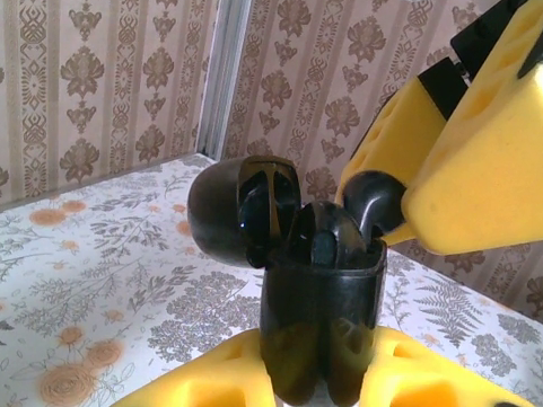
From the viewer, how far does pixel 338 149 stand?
30.97 inches

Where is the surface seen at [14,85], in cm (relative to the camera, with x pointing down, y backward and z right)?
(-14.7, -56.6, -31.7)

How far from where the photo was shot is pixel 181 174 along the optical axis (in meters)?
0.783

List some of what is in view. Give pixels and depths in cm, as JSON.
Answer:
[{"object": "lid", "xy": [239, 212], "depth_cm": 7.2}, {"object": "charging case", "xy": [322, 319], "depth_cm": 6.8}]

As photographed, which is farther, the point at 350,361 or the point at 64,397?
the point at 64,397

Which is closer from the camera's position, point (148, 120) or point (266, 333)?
point (266, 333)

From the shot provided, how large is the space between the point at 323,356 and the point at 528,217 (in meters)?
0.048

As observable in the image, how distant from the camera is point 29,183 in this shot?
25.39 inches

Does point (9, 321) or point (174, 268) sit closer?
point (9, 321)

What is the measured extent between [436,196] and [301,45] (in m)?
0.734

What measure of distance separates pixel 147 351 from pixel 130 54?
0.457 metres

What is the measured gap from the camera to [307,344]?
0.069m

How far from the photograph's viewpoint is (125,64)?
0.689m

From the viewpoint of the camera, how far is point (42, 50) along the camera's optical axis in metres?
0.575

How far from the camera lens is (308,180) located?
2.753 ft

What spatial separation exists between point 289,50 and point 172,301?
0.495 m

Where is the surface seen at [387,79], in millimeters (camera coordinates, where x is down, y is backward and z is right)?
(-203, -700, 190)

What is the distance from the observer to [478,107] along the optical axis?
8.8cm
